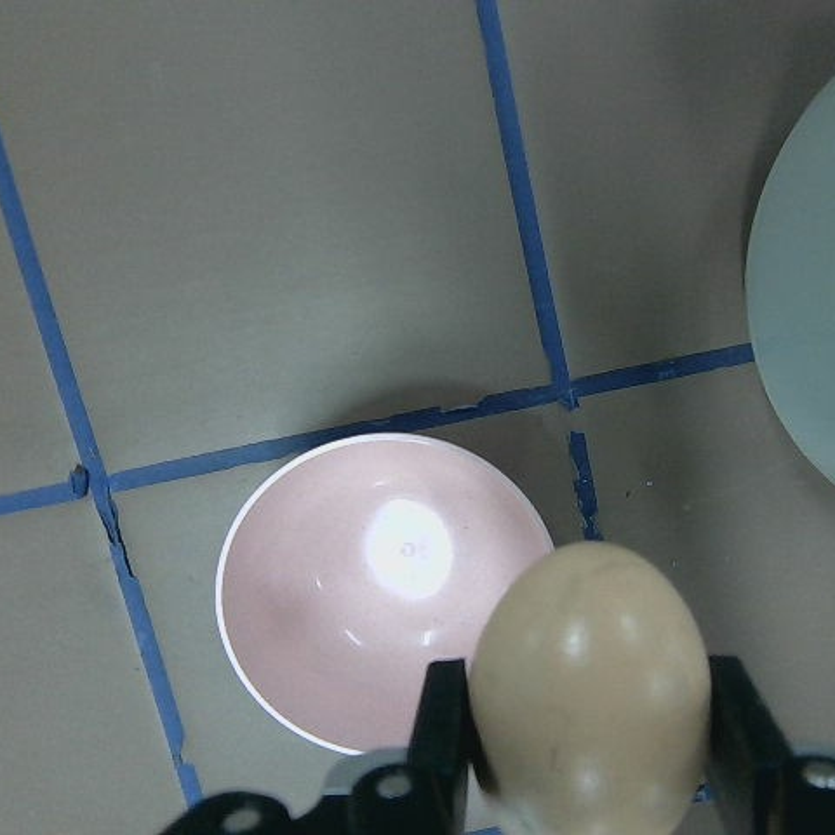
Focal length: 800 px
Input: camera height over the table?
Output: It's 39.6 cm up.
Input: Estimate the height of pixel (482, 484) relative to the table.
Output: Its height is 3.2 cm.
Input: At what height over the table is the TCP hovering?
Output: The tips are 24.9 cm up.
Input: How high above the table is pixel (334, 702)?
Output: It's 4.8 cm up.
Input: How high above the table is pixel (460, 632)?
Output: Its height is 1.7 cm.
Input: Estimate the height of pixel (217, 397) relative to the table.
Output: Its height is 0.0 cm.
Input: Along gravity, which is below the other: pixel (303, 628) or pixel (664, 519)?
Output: It's pixel (664, 519).
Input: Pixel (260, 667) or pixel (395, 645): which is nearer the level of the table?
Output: Pixel (395, 645) is lower.
